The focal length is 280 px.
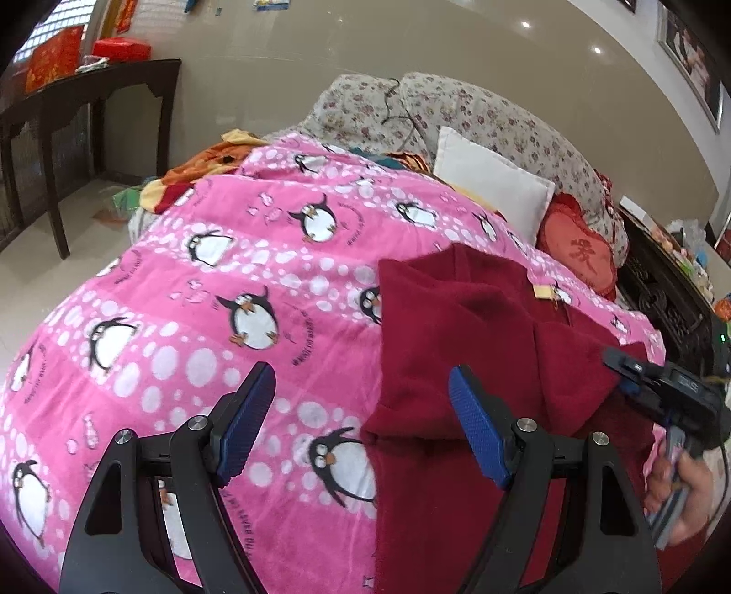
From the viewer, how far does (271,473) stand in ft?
0.423

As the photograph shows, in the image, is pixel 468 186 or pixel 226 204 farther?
pixel 468 186

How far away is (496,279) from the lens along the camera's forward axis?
25.2 cm

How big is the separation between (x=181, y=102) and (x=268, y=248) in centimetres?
149.7

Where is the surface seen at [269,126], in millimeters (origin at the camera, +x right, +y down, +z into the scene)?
(-411, -772, 1047)

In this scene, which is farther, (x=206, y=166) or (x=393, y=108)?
(x=393, y=108)

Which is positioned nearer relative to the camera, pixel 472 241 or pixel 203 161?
pixel 472 241

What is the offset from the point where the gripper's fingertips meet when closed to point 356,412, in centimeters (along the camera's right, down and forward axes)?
(-0.3, 3.9, 4.3)

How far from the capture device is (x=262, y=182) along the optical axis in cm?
28.5

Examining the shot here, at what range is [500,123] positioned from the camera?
2.262ft

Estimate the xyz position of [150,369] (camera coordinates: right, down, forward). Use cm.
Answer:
(-12.5, 4.2, 12.9)

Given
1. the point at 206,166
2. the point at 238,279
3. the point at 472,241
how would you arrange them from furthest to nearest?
1. the point at 206,166
2. the point at 472,241
3. the point at 238,279

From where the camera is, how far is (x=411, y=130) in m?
0.730

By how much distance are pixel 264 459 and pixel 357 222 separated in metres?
0.212

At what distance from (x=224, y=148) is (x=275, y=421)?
611 mm

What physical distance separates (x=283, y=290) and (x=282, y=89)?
1178 mm

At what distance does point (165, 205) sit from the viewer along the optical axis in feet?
1.089

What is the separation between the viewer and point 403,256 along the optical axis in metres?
0.250

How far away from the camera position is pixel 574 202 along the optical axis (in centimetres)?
74.4

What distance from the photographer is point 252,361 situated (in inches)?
6.37

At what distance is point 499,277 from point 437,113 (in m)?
0.712

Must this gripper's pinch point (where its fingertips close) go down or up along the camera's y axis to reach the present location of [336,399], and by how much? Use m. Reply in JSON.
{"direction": "down", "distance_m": 0.029}

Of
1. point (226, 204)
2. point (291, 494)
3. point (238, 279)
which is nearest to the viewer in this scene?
point (291, 494)

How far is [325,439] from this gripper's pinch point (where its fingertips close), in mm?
59

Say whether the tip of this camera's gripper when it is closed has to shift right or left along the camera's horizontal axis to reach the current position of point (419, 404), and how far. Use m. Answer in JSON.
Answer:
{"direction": "right", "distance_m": 0.038}

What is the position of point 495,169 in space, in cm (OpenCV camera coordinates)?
(38.4, -37.2, 68.1)

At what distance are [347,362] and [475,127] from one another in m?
0.851
